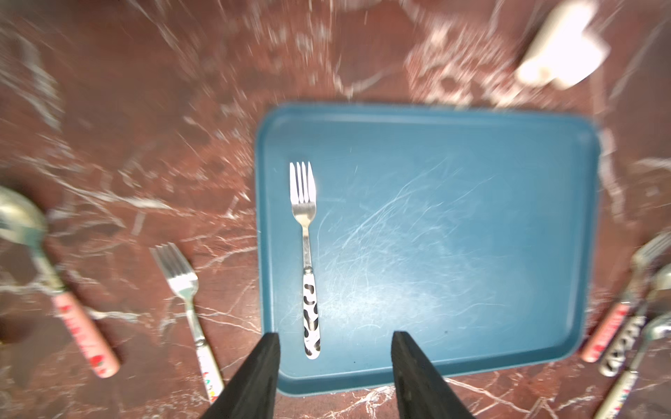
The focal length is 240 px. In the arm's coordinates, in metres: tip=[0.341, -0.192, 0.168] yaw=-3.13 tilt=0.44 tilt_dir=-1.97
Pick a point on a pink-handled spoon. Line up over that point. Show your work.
Pink-handled spoon: at (103, 360)
Spot straight below the gripper: (309, 254)
Gap right in the image ≈ -0.185 m
Gap up in the image ≈ -0.085 m
Image right, in the arm's axes = (cos(yaw), sin(yaw)) = (cos(-3.13), sin(-3.13)) = (-1.000, -0.012)
Image up, in the arm's axes = (-sin(yaw), cos(yaw)) = (0.012, -1.000)
Move = gap right * image right + gap up * image up = -0.185 * (-1.000, -0.012) + (-0.085) * (0.012, -1.000) = (0.184, 0.087) m
Goal = tip + move = (0.341, -0.192) + (0.184, 0.087) = (0.525, -0.105) m
Distance to move = sqrt(0.184^2 + 0.087^2) = 0.204 m
Lined up to begin with (within 0.02 m)? 0.204 >= 0.02, so no
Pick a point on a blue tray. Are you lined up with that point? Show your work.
Blue tray: at (453, 226)
Spot straight below the gripper: (309, 254)
Gap right in the image ≈ 0.154 m
Gap up in the image ≈ 0.022 m
Image right, in the arm's axes = (cos(yaw), sin(yaw)) = (cos(-3.13), sin(-3.13)) = (-1.000, -0.012)
Image up, in the arm's axes = (-sin(yaw), cos(yaw)) = (0.012, -1.000)
Move = gap right * image right + gap up * image up = 0.154 * (-1.000, -0.012) + 0.022 * (0.012, -1.000) = (-0.154, -0.024) m
Goal = tip + move = (0.341, -0.192) + (-0.154, -0.024) = (0.187, -0.216) m
Distance to move = sqrt((-0.154)^2 + (-0.024)^2) = 0.156 m
Lined up (within 0.02 m)? 0.156 >= 0.02, so no
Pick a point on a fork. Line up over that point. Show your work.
Fork: at (301, 179)
Spot straight below the gripper: (309, 254)
Gap right in the image ≈ -0.007 m
Gap up in the image ≈ 0.067 m
Image right, in the arm's axes = (cos(yaw), sin(yaw)) = (cos(-3.13), sin(-3.13)) = (-1.000, -0.012)
Image up, in the arm's axes = (-sin(yaw), cos(yaw)) = (0.012, -1.000)
Move = gap right * image right + gap up * image up = -0.007 * (-1.000, -0.012) + 0.067 * (0.012, -1.000) = (0.008, -0.067) m
Goal = tip + move = (0.341, -0.192) + (0.008, -0.067) = (0.349, -0.259) m
Distance to move = sqrt(0.008^2 + (-0.067)^2) = 0.067 m
Lined up to begin with (within 0.02 m)? 0.067 >= 0.02, so no
